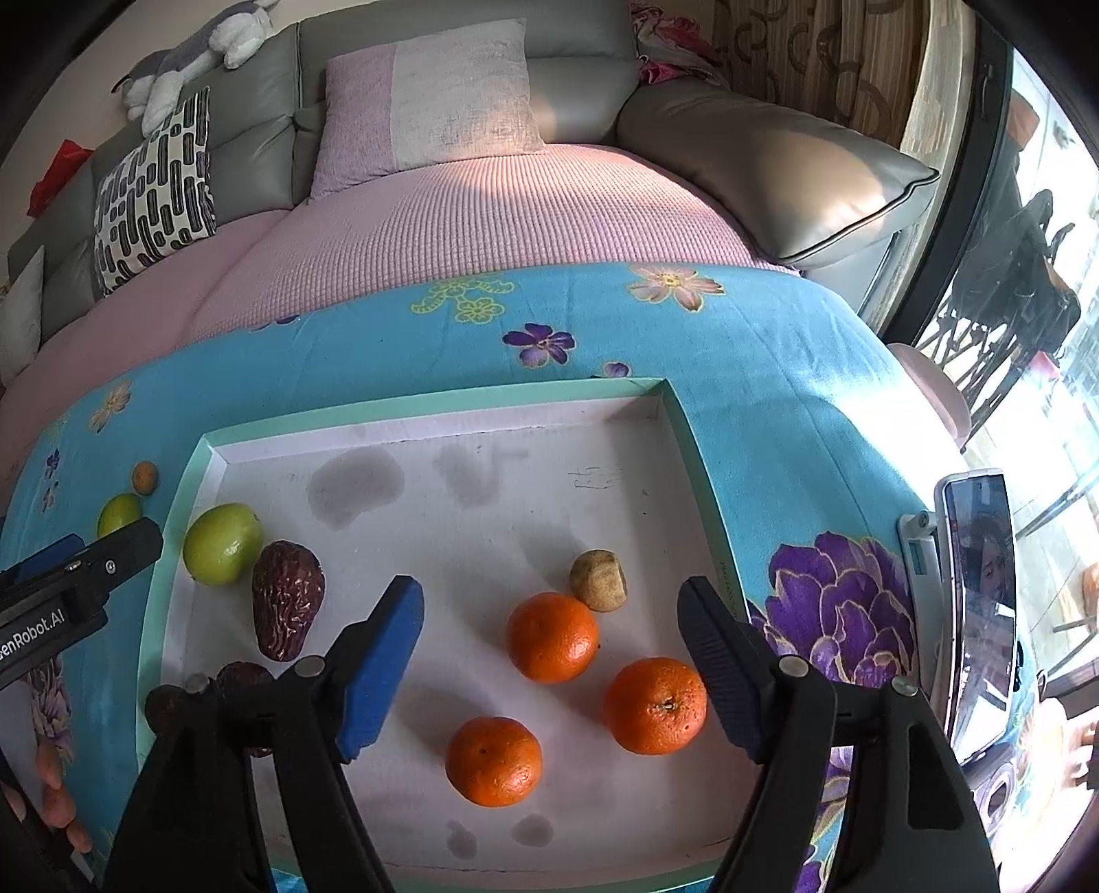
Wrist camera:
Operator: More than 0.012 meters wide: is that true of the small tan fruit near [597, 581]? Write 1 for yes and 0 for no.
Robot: 1
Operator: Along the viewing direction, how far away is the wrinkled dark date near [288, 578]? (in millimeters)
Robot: 156 millimeters
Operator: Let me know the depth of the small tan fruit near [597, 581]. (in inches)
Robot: 6 inches
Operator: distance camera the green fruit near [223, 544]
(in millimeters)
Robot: 162 millimeters
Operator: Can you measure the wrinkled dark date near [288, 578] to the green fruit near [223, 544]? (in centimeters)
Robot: 5 centimeters
